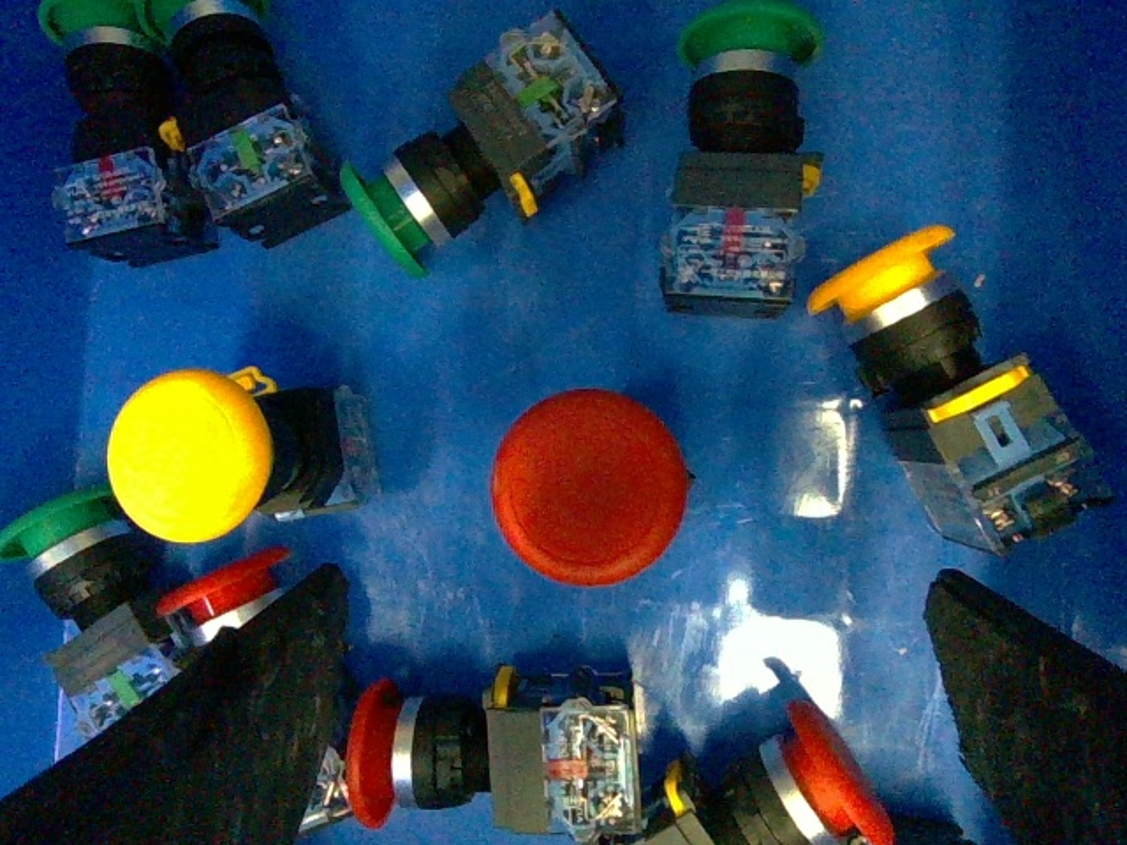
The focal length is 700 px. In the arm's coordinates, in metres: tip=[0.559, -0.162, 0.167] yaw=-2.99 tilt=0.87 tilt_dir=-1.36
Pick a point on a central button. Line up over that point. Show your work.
Central button: at (587, 484)
Going straight down, the gripper lands at: (613, 632)
Error right in the picture ≈ -0.007 m
Error up in the picture ≈ 0.022 m
Picture right, in the arm's axes = (cos(yaw), sin(yaw)) = (cos(-2.99), sin(-2.99)) = (-0.989, -0.151)
Picture up, in the arm's axes = (-sin(yaw), cos(yaw)) = (0.151, -0.989)
Move = error right × picture right + error up × picture up = -0.007 × (-0.989, -0.151) + 0.022 × (0.151, -0.989) = (0.010, -0.021) m
Target = tip + move = (0.559, -0.162) + (0.010, -0.021) = (0.569, -0.183) m
Length of the move = √(0.010² + (-0.021)²) = 0.023 m
Lined up to begin with (within 0.02 m)? 0.023 ≥ 0.02, so no
